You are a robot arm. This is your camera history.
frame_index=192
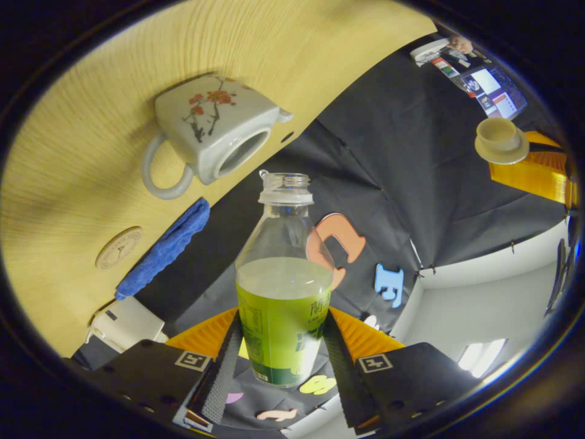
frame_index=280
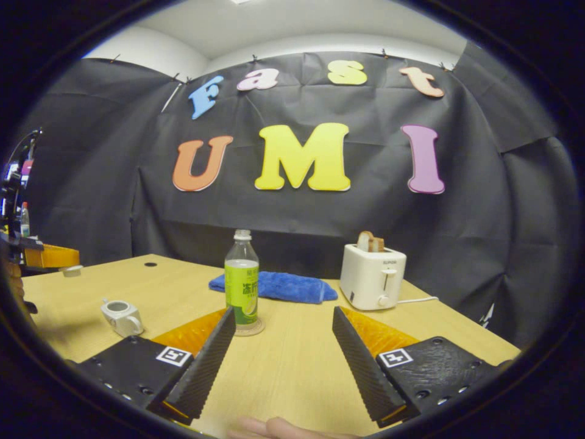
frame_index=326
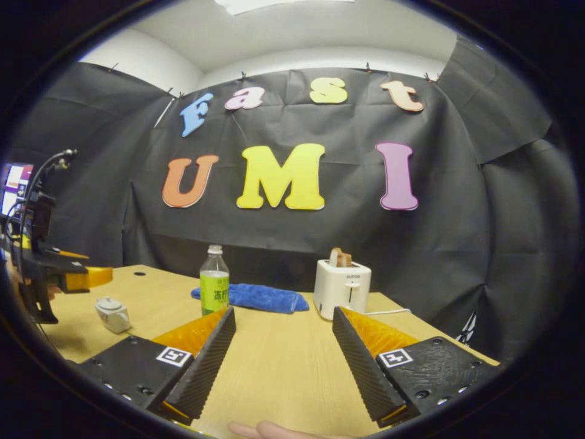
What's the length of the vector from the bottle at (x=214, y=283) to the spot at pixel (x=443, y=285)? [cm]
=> approx 80.1 cm
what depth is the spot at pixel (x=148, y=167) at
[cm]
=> About 93.6 cm.
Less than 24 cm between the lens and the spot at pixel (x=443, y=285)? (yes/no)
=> No.
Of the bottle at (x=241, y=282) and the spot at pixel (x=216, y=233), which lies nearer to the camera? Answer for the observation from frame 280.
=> The nearer one is the bottle at (x=241, y=282).
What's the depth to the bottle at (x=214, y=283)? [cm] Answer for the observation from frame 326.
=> That's 34.6 cm.
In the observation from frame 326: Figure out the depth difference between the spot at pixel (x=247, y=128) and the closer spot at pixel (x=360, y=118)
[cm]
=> Depth difference is 12.1 cm.
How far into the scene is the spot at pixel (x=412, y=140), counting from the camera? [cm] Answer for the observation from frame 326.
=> It's roughly 64.6 cm from the lens.
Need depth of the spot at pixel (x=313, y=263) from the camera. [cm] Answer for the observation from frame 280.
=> Maybe 69.6 cm.
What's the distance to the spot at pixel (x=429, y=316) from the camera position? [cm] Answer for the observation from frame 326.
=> The depth is 54.8 cm.
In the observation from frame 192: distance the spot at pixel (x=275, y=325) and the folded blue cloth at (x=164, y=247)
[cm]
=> 41.5 cm
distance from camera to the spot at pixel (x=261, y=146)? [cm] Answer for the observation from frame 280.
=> Its depth is about 77.0 cm.
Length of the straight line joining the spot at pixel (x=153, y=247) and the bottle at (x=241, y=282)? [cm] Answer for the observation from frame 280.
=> Estimated: 88.5 cm.
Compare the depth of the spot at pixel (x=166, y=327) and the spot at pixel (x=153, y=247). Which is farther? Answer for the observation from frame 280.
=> The spot at pixel (x=153, y=247) is the farther one.
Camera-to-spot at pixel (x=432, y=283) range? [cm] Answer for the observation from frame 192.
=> Maybe 207.5 cm.
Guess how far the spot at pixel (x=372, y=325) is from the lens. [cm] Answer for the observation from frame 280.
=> 10.5 cm, roughly.
